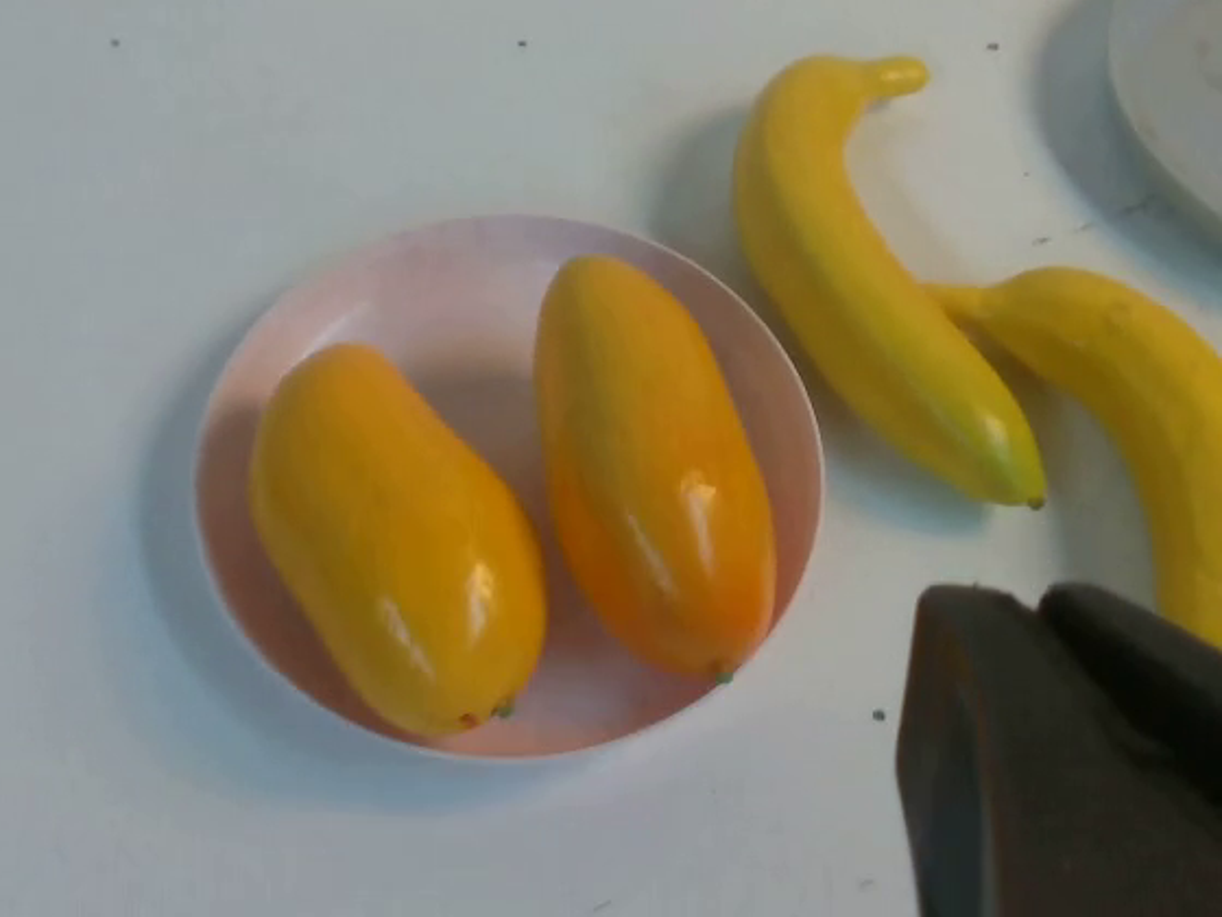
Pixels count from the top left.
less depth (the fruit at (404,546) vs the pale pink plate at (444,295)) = fruit
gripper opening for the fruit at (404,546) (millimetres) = 61
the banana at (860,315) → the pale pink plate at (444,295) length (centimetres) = 13
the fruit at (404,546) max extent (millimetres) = 110
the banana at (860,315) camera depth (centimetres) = 39
